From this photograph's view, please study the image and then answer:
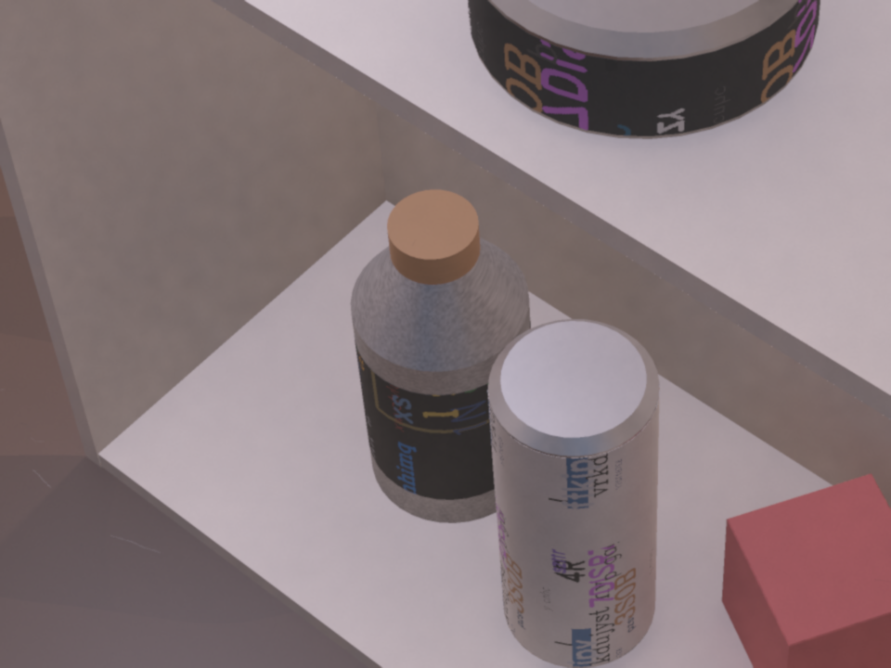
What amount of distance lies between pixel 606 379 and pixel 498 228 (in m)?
0.190

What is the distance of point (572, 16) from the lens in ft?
1.850

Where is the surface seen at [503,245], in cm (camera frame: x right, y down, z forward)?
(2.2, -3.4, 95.2)

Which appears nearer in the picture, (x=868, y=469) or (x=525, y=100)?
(x=525, y=100)

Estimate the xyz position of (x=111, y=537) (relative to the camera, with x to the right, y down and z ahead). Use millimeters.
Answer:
(-122, 75, 911)

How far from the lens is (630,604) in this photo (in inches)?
32.73

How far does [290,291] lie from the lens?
96.8 cm

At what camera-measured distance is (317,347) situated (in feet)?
3.117

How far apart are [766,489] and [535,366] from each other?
162 millimetres

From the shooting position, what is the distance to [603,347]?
773 mm

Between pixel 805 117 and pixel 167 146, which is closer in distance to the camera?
pixel 805 117

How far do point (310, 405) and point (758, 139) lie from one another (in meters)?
0.377

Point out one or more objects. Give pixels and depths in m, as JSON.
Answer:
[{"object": "bottle", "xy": [434, 354], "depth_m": 0.824}]

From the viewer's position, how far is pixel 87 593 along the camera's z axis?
35.31 inches

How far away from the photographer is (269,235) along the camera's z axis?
0.939 metres

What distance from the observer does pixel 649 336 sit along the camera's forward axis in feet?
3.018

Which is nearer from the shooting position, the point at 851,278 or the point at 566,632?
the point at 851,278

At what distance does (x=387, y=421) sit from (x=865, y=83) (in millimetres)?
307
